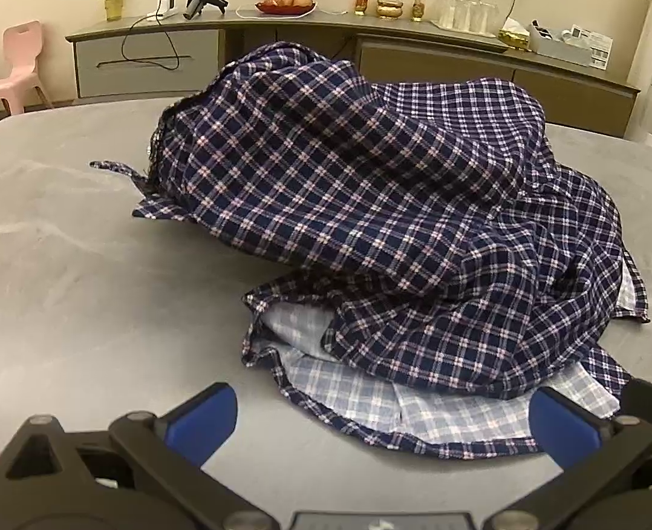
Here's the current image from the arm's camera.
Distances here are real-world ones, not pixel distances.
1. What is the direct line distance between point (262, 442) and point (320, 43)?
Somewhere around 63.5 inches.
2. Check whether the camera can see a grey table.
yes
